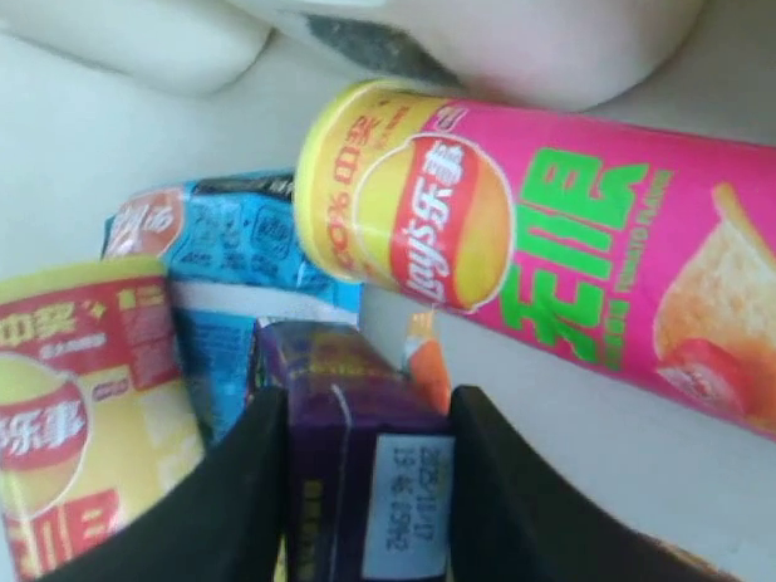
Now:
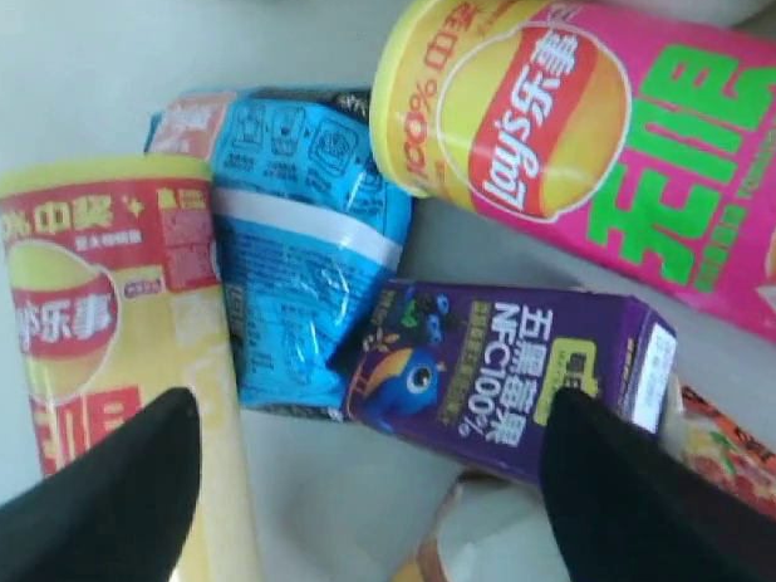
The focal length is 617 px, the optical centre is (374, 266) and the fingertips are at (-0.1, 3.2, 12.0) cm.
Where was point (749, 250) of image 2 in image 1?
[638, 338]
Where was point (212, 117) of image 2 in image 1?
[161, 214]
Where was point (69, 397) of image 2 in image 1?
[45, 509]
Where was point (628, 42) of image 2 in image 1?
[505, 148]
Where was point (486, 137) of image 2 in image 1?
[399, 243]
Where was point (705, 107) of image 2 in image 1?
[576, 209]
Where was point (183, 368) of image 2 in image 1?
[157, 466]
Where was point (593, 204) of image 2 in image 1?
[501, 299]
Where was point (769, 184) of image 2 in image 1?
[642, 279]
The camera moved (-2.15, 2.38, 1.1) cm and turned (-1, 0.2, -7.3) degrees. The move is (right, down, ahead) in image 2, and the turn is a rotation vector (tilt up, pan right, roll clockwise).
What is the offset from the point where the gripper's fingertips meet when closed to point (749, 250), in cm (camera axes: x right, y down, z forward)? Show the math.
In image 1: (638, 338)
Lens distortion: small
Corrected for the turn = (638, 338) rotated by (1, -0.2, 7.3) degrees = (624, 360)
Disparity in x = 624 − 749 = -125 px
Pixels from centre = 624 − 374 = 250 px
Depth = (focal length × move right − pixels from centre × move ahead) / disparity = (617 × (-2.15) − 250 × 1.1) / (-125) = (-1326.55 − 275) / (-125) = -1601.55 / (-125) = 12.8 cm
Right of the camera = (x − centre x) × depth / focal length = (749 − 374) × 12.8 / 617 = 7.8 cm
Down from the camera = (y − centre y) × depth / focal length = (250 − 266) × 12.8 / 617 = -0.3 cm
Offset = (right, down, depth) − fingertips = (7.8, -0.3, 12.8) − (-0.1, 3.2, 12.0) = (7.9, -3.5, 0.8) cm
Between the fingers? no
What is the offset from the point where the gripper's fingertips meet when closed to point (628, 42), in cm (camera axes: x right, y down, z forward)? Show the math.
In image 1: (505, 148)
Lens distortion: small
Corrected for the turn = (505, 148) rotated by (1, -0.2, 7.3) degrees = (518, 154)
Disparity in y = 154 − 42 = 112 px
Pixels from centre = 154 − 266 = -112 px
Depth = (focal length × move down − pixels from centre × move ahead) / disparity = (617 × 2.38 − (-112) × 1.1) / 112 = (1468.46 − (-123.2)) / 112 = 1591.66 / 112 = 14.2 cm
Right of the camera = (x − centre x) × depth / focal length = (628 − 374) × 14.2 / 617 = 5.8 cm
Down from the camera = (y − centre y) × depth / focal length = (42 − 266) × 14.2 / 617 = -5.2 cm
Offset = (right, down, depth) − fingertips = (5.8, -5.2, 14.2) − (-0.1, 3.2, 12.0) = (5.9, -8.4, 2.2) cm
Between the fingers? no
